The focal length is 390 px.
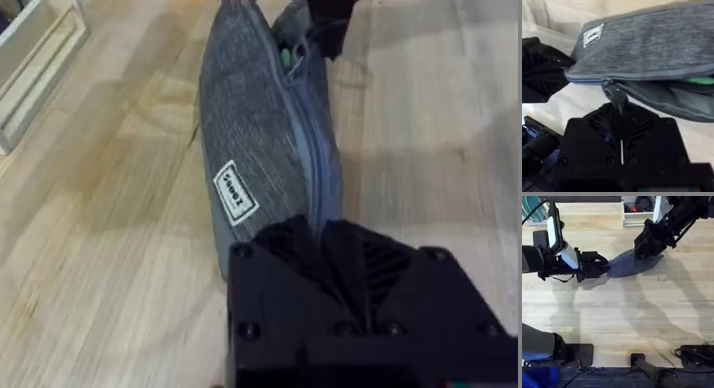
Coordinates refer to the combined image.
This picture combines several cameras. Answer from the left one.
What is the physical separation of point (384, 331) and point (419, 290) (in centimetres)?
2.1

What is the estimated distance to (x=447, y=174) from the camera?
0.307 metres

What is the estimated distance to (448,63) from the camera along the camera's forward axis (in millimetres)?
387

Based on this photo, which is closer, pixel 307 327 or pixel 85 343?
pixel 307 327

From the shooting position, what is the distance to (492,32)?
420mm

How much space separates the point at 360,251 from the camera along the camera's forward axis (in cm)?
13.4

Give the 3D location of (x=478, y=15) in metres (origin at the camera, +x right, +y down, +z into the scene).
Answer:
(0.229, -0.187, 0.438)

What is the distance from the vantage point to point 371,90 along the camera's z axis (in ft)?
1.191

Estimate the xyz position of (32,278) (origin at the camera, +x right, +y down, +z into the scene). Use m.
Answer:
(-0.148, 0.056, 0.244)

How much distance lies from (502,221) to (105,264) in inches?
10.64

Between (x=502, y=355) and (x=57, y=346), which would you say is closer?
(x=502, y=355)

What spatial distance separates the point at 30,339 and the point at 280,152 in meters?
0.183

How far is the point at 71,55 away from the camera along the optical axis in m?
0.381

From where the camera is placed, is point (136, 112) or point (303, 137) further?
point (136, 112)

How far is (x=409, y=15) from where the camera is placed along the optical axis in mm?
437

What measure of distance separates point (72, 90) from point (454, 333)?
0.363m

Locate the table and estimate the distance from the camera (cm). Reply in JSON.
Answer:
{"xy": [42, 270], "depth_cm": 24.8}

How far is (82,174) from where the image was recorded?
0.972 ft
